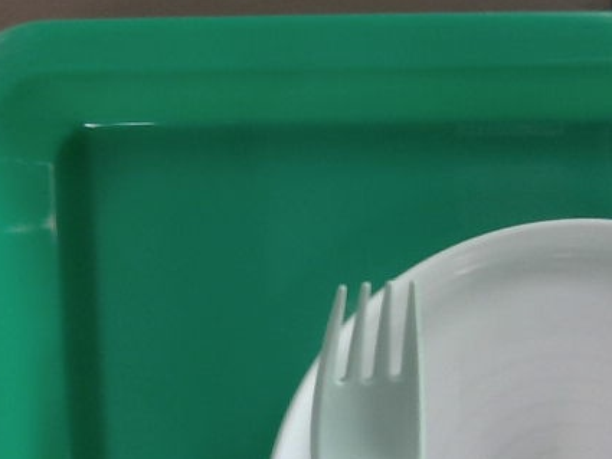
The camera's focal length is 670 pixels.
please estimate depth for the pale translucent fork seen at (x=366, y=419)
147 millimeters.
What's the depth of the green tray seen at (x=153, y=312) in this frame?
208 millimeters.
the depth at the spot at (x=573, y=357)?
203 millimeters.
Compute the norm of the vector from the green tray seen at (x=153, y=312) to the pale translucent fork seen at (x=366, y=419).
88 millimeters.
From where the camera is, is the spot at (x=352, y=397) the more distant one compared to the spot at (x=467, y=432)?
No.
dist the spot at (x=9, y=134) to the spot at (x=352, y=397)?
124 millimeters.
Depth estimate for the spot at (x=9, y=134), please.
195 millimeters.
